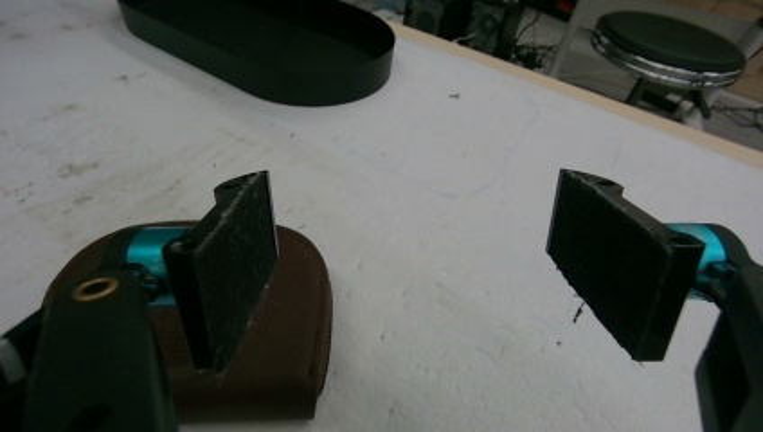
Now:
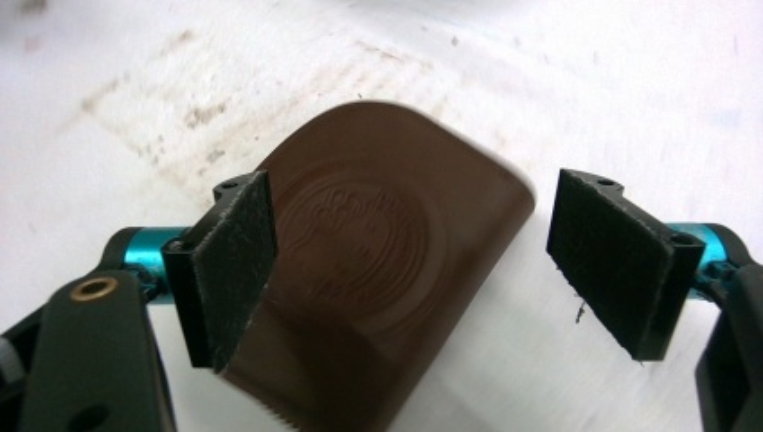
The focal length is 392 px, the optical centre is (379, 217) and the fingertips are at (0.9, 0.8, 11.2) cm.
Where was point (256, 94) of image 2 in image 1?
[129, 157]
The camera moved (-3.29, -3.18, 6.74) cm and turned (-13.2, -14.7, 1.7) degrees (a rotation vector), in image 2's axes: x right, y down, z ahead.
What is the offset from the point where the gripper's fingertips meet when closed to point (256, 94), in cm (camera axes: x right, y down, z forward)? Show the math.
In image 1: (129, 157)
Lens distortion: small, but there's too little parallax to triangulate reliably
Estimated depth ≈ 20.0 cm
Right of the camera = (x − centre x) × depth / focal length = (256 − 379) × 20.0 / 392 = -6.3 cm
Down from the camera = (y − centre y) × depth / focal length = (94 − 217) × 20.0 / 392 = -6.3 cm
From the fingertips = (right, down, depth) − fingertips = (-6.3, -6.3, 20.0) − (0.9, 0.8, 11.2) = (-7.2, -7.1, 8.8) cm
Between the fingers? no
